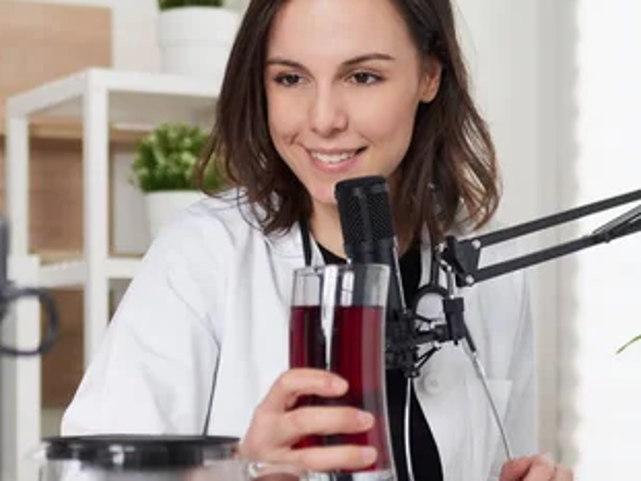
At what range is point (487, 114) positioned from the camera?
11.0ft

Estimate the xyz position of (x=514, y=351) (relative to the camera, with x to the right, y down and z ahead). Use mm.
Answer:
(245, 141, 1977)

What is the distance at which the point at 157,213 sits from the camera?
10.3 ft

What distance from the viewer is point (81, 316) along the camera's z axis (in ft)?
12.0

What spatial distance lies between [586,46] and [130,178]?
1.03 meters

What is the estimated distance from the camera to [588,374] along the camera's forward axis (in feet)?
11.0

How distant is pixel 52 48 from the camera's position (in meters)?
3.66

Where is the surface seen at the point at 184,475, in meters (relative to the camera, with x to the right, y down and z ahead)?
(-0.09, 0.16, 1.02)

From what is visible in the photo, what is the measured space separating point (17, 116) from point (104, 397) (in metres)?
1.87

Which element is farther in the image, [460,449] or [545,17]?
[545,17]

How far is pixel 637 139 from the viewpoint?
3322mm

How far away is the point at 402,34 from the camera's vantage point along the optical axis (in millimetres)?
1792

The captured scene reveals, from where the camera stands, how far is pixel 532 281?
3393mm

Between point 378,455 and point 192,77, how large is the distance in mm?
2071

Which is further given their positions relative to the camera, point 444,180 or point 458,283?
point 444,180

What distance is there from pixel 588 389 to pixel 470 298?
1.48 metres

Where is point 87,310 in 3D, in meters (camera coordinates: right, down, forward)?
(-0.45, 0.14, 3.02)

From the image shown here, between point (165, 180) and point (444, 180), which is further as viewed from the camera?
point (165, 180)

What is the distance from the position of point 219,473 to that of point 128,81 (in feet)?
7.01

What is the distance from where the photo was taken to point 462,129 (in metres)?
1.95

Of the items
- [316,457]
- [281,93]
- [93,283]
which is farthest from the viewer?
[93,283]

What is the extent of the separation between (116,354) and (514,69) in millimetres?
1928

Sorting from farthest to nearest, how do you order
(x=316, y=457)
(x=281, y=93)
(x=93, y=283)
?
(x=93, y=283) → (x=281, y=93) → (x=316, y=457)
